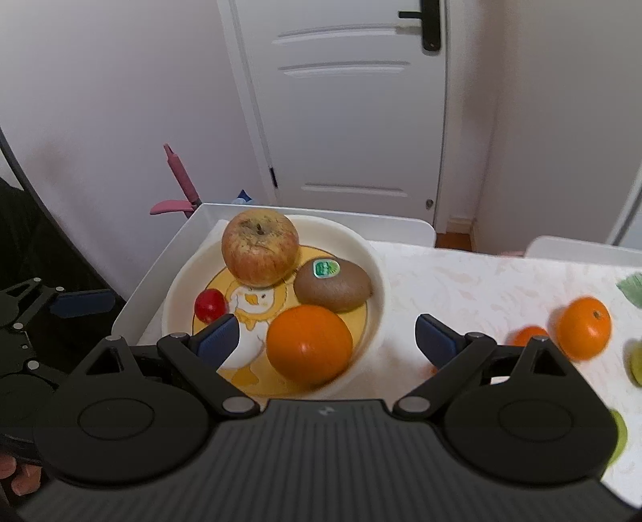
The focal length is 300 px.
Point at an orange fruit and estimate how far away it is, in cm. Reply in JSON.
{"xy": [308, 341], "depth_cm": 18.8}
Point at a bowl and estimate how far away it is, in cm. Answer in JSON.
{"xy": [324, 234], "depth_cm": 29.9}
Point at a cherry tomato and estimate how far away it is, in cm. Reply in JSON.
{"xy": [210, 305], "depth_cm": 24.4}
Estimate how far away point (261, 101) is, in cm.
112.2
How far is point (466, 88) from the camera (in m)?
0.863
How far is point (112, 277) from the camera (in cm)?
66.2
